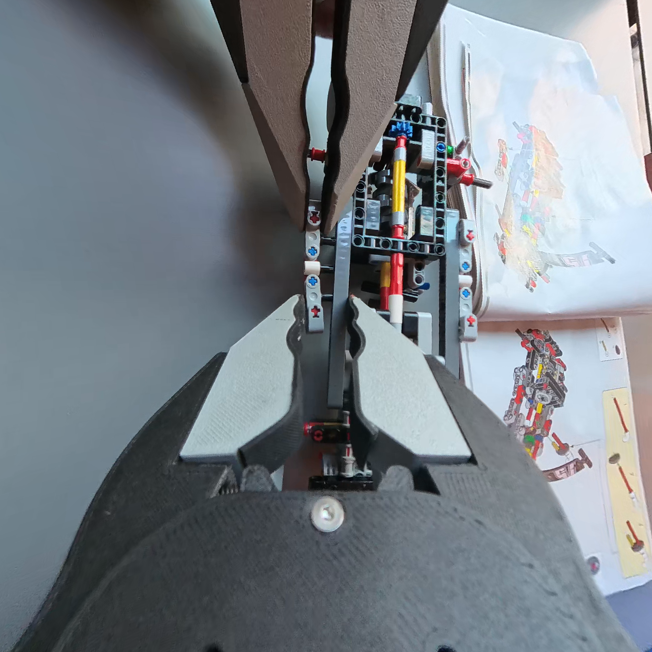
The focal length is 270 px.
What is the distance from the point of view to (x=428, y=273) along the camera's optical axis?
0.216m

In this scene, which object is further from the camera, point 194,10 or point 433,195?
point 194,10

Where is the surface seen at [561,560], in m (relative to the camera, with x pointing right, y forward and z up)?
(0.041, 0.048, -0.041)

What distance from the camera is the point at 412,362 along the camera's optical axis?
0.091 meters

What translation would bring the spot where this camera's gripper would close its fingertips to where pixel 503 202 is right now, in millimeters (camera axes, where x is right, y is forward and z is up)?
(143, 67, 85)

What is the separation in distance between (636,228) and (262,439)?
354 mm

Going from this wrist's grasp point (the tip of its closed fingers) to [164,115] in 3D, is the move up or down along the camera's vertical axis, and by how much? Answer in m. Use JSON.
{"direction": "up", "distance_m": 0.119}

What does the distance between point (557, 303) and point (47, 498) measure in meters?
0.355

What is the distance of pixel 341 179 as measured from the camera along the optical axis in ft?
0.421

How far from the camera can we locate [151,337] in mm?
164

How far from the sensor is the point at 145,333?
163 mm

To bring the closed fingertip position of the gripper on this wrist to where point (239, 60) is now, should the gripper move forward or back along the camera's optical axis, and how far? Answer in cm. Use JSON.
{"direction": "back", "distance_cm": 5.3}

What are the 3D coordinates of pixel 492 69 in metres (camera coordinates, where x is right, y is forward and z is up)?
(0.146, 0.241, 0.226)

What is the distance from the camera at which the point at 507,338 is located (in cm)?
23.0

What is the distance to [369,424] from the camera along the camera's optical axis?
7.1 centimetres

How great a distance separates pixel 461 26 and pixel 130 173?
0.939 ft

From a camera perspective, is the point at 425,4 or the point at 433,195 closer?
the point at 425,4

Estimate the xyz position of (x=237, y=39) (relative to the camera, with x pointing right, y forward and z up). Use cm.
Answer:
(-3.1, 9.6, 10.1)

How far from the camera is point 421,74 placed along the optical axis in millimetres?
229

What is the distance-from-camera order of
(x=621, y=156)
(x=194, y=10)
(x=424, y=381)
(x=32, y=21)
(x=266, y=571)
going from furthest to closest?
(x=621, y=156)
(x=194, y=10)
(x=32, y=21)
(x=424, y=381)
(x=266, y=571)

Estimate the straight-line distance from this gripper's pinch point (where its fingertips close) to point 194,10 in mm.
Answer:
217

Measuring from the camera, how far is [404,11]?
100 millimetres

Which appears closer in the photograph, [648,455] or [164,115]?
[164,115]

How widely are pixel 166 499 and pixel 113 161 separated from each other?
19.8 centimetres

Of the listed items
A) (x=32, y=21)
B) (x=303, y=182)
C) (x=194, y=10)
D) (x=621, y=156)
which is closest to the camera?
(x=303, y=182)

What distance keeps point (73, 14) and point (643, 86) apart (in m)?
0.543

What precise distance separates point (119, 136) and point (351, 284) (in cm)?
17.0
